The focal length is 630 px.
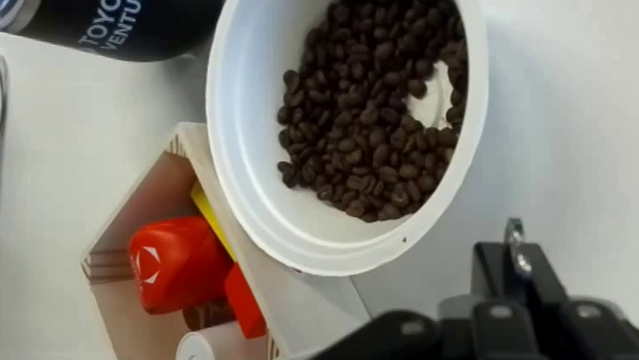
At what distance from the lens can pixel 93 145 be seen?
510 millimetres

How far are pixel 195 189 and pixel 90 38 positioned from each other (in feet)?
0.315

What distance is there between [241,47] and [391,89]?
75 millimetres

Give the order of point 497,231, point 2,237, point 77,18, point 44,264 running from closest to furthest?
1. point 497,231
2. point 77,18
3. point 44,264
4. point 2,237

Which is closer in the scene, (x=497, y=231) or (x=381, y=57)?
(x=497, y=231)

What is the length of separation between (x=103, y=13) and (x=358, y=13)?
13.5 cm

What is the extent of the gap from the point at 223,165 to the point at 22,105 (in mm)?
363

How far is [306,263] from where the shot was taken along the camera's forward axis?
27.5 centimetres

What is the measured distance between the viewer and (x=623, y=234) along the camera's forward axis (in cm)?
23.4

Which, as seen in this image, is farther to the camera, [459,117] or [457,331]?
[459,117]

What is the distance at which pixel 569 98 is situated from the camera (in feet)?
0.820

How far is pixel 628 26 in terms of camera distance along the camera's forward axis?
0.234 m

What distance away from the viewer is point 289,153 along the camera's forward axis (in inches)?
12.59

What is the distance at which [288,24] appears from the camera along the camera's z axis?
1.028 ft

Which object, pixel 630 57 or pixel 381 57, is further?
pixel 381 57

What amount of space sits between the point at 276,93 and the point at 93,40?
10.7 cm

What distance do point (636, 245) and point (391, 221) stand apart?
105 millimetres

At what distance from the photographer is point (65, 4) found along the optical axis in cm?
33.1

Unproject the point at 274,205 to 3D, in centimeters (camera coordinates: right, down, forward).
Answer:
(-2.1, 1.2, 30.4)

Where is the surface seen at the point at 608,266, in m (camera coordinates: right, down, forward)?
(0.115, 0.034, 0.238)

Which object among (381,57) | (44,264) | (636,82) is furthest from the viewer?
(44,264)

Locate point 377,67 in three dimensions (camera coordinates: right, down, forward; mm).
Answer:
(28, -53, 296)

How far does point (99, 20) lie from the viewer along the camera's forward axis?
345 mm
